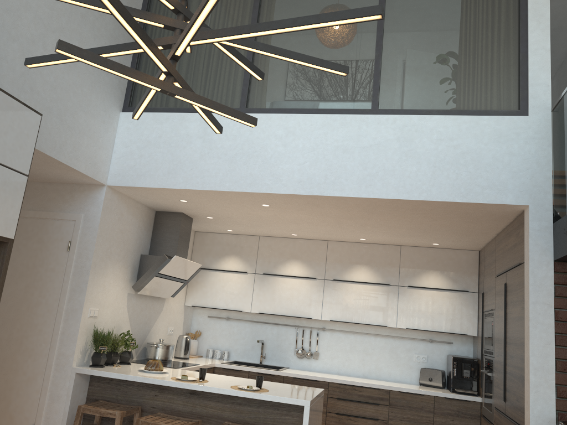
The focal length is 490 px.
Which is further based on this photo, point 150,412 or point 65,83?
point 150,412

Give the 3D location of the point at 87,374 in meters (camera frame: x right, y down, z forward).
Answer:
(-1.59, 1.31, 3.98)

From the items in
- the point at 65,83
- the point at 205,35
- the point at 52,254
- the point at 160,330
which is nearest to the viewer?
the point at 205,35

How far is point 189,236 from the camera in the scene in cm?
540

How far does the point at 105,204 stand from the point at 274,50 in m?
3.27

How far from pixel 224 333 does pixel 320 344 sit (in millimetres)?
1239

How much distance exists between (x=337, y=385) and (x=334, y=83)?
3167 mm

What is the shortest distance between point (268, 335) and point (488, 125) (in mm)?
3682

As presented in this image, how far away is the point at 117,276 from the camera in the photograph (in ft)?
15.1

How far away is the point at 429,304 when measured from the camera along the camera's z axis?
5.53 m

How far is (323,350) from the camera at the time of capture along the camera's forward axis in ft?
19.6

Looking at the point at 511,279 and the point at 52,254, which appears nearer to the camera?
the point at 511,279

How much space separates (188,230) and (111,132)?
143cm

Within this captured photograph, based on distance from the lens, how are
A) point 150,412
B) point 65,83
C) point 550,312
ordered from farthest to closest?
point 150,412 → point 65,83 → point 550,312

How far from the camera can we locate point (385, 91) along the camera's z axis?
13.3 feet

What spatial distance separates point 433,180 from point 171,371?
280cm

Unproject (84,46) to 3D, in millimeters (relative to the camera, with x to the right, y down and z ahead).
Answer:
(-1600, -1338, 3948)

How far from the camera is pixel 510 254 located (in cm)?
407

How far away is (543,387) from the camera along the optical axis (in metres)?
3.29

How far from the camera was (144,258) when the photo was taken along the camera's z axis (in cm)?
499

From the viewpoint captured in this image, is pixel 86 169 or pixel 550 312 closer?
pixel 550 312

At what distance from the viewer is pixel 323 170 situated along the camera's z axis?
13.0ft

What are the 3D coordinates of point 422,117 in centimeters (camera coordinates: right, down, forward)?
(110, -75, 390)
